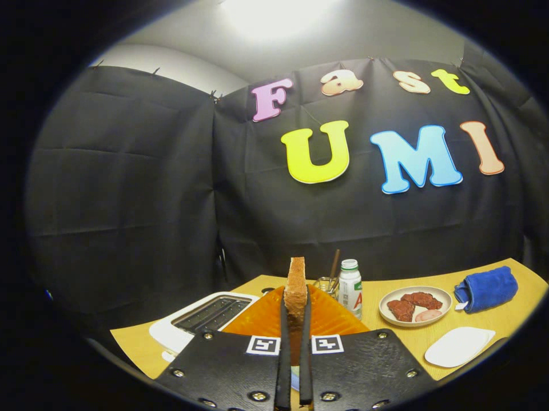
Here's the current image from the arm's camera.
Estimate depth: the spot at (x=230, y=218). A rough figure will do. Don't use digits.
forty-one inches

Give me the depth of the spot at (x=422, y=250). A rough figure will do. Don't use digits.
twenty-one inches

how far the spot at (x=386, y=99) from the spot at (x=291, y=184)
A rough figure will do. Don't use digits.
twenty-seven inches

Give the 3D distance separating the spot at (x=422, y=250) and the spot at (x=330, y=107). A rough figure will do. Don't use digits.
thirty-four inches

